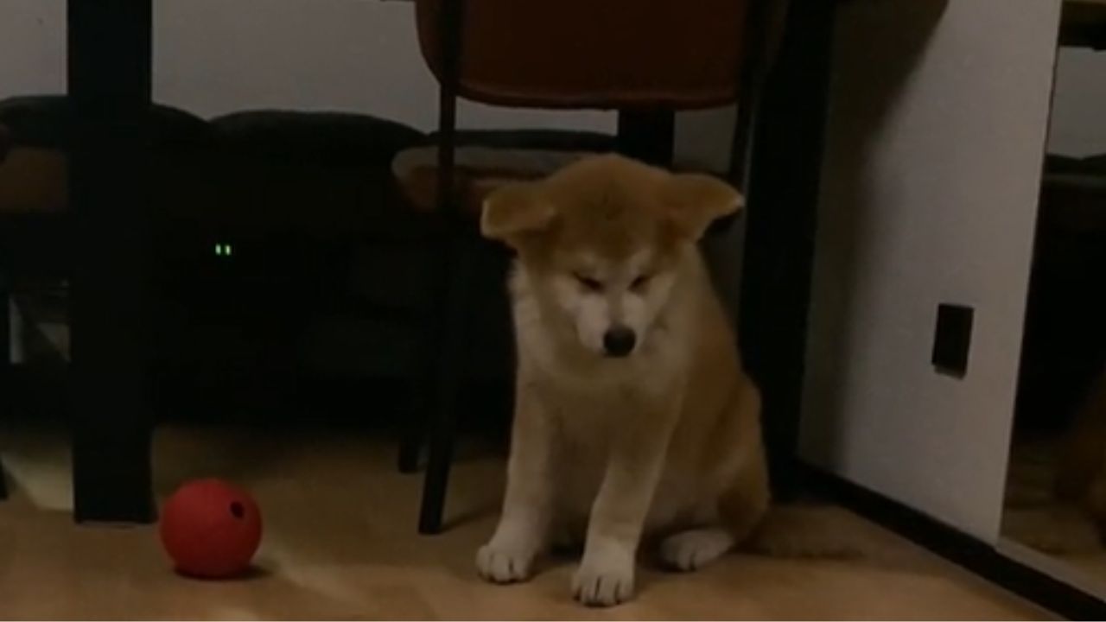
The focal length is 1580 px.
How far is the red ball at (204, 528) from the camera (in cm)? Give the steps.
Opposite edges: (159, 528), (262, 528)
True size ≈ 13.1 cm
Apparent size = 262 - 159 = 103 px
Distance from the camera = focal length * true size / apparent size = 1580 * 13.1 / 103 = 201.0 cm
